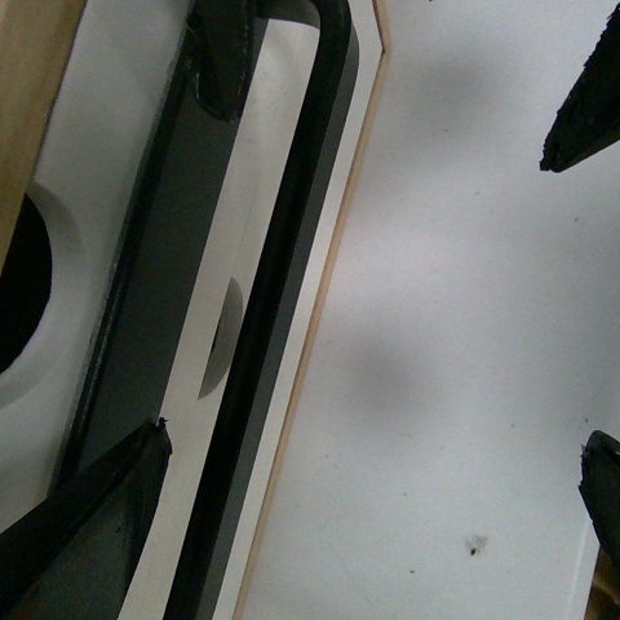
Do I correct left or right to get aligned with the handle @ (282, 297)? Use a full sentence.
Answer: For alignment with the handle @ (282, 297), the direction of travel is left.
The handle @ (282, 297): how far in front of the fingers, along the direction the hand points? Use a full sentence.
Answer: In the pointing direction, the distance still to close between the jaws and the handle @ (282, 297) is 2.2 centimetres.
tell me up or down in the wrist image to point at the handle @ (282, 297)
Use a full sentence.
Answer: In my own camera frame, to point at the handle @ (282, 297) I have to go up.
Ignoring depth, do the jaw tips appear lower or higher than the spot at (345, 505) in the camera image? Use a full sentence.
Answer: The jaw tips are higher in the camera image.
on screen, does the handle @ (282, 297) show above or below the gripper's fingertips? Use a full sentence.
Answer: In the picture, the handle @ (282, 297) is above the gripper's fingertips.
